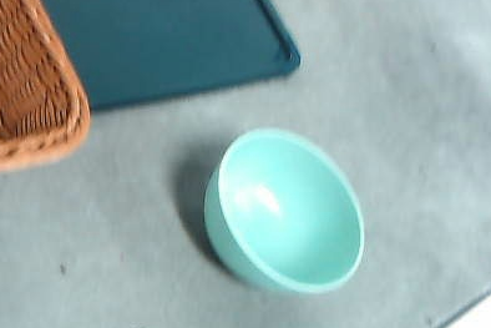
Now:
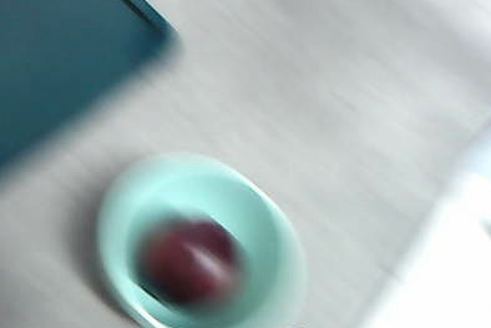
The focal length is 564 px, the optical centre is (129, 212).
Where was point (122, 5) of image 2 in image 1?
[264, 19]
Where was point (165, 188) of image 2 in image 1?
[265, 155]
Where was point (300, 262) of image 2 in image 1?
[353, 272]
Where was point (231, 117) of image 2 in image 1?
[326, 137]
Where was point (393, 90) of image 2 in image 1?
[464, 179]
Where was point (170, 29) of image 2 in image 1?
[297, 51]
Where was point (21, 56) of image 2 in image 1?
[176, 19]
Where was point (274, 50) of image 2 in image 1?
[375, 105]
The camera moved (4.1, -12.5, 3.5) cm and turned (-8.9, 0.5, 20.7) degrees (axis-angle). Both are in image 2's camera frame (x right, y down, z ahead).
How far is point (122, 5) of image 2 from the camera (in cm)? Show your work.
In image 1: (264, 19)
Lens distortion: small
Without the rotation = (264, 19) rotated by (8.9, -0.5, -20.7) degrees = (170, -121)
Shift in y = -121 - 5 = -126 px
Pixels from centre = -121 - 212 = -333 px
Depth = (focal length · move down - pixels from centre · move ahead) / shift = (564 · (-12.5) - (-333) · 3.5) / (-126) = (-7050 - (-1165.5)) / (-126) = -5884.5 / (-126) = 46.7 cm
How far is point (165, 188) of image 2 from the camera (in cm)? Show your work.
In image 1: (265, 155)
Lens distortion: small
Without the rotation = (265, 155) rotated by (8.9, -0.5, -20.7) degrees = (219, 21)
Shift in y = 21 - 188 = -167 px
Pixels from centre = 21 - 212 = -191 px
Depth = (focal length · move down - pixels from centre · move ahead) / shift = (564 · (-12.5) - (-191) · 3.5) / (-167) = (-7050 - (-668.5)) / (-167) = -6381.5 / (-167) = 38.2 cm
